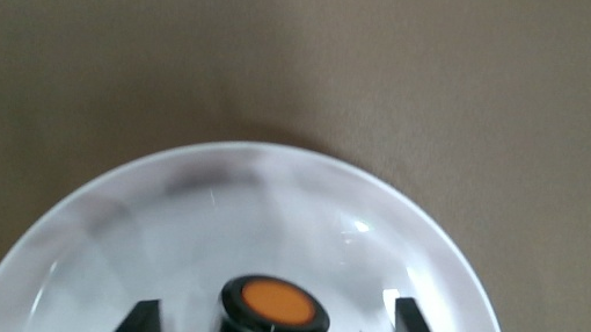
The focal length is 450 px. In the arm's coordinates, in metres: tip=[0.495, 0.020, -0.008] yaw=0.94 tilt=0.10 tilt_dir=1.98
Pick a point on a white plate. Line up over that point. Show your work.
White plate: at (181, 221)
Spot straight below the gripper: (276, 311)
Error right in the image ≈ -0.032 m
Error up in the image ≈ 0.036 m
Image right, in the arm's axes = (cos(yaw), sin(yaw)) = (cos(0.94), sin(0.94)) = (0.590, 0.808)
Image up, in the arm's axes = (-sin(yaw), cos(yaw)) = (-0.808, 0.590)
Move = error right × image right + error up × image up = -0.032 × (0.590, 0.808) + 0.036 × (-0.808, 0.590) = (-0.048, -0.005) m
Goal = tip + move = (0.495, 0.020) + (-0.048, -0.005) = (0.447, 0.015) m
Distance to move = √((-0.048)² + (-0.005)²) = 0.048 m
Lined up before the move (within 0.02 m)? 0.048 ≥ 0.02, so no
